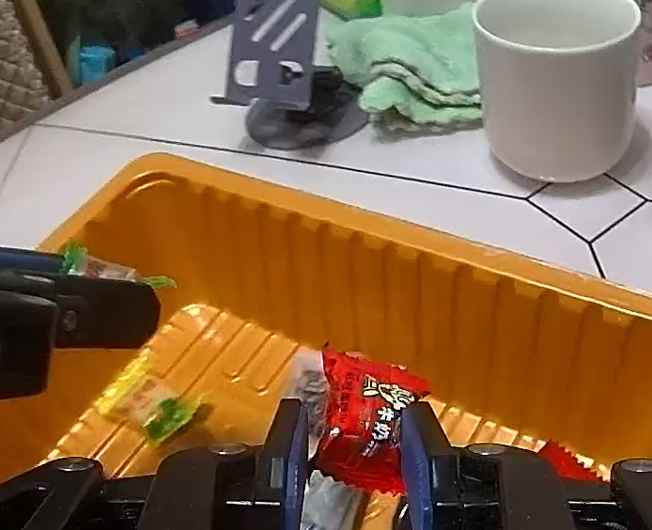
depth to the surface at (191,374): 0.310 metres
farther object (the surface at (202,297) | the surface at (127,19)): the surface at (127,19)
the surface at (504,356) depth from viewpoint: 0.244 metres
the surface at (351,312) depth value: 0.282 metres
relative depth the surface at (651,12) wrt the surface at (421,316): 0.102 metres
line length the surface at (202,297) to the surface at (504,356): 0.157 metres
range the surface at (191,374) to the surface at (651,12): 0.323 metres
